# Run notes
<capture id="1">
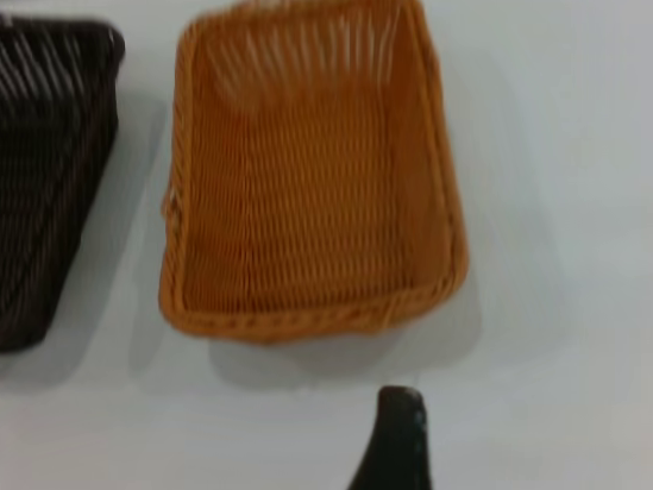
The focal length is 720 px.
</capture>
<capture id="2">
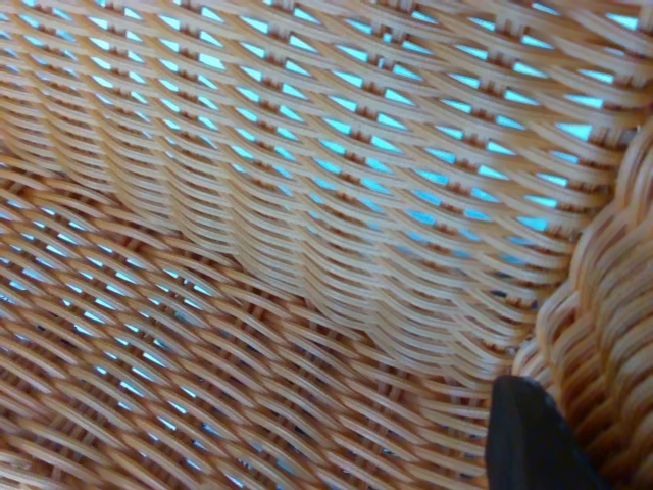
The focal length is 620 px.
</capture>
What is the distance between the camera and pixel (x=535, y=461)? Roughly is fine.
roughly 4 inches
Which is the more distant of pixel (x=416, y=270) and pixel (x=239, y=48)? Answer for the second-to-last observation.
pixel (x=239, y=48)
